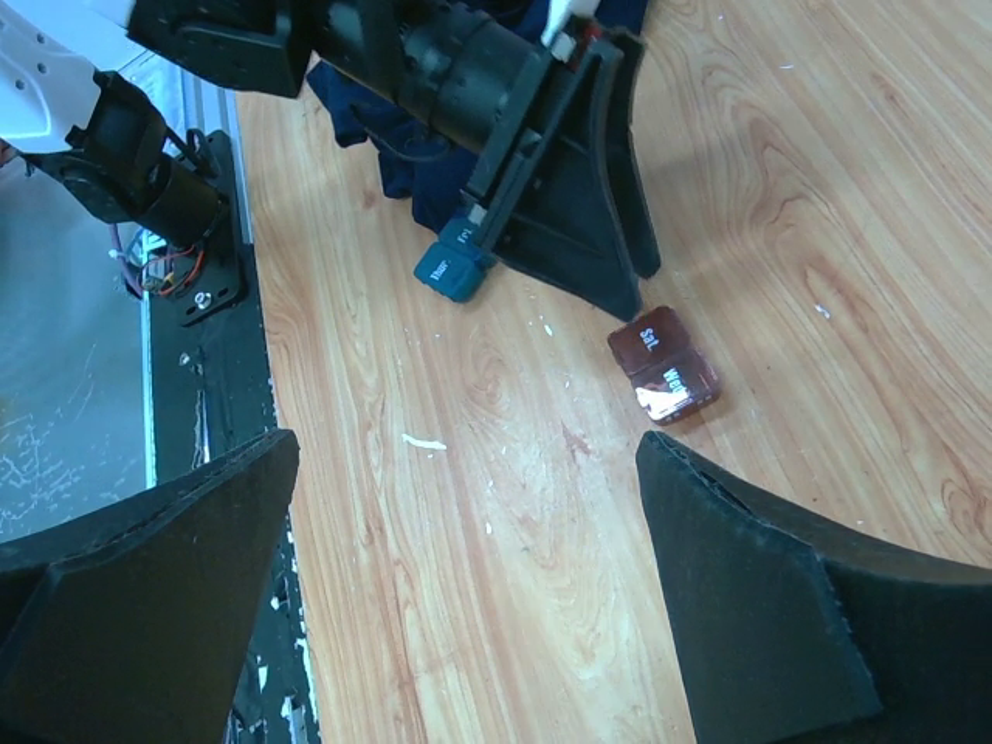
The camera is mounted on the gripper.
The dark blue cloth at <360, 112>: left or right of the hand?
left
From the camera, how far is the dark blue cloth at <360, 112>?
roughly 428 mm
